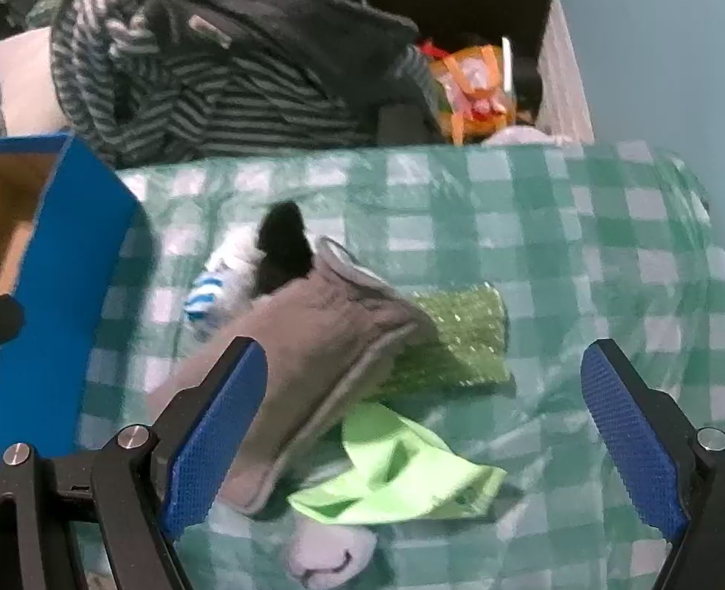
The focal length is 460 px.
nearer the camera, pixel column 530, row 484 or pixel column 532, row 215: Pixel column 530, row 484
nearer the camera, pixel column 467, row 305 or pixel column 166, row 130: Pixel column 467, row 305
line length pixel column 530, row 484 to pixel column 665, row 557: 0.127 meters
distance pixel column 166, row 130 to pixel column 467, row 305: 0.508 meters
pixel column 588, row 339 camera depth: 0.305 meters
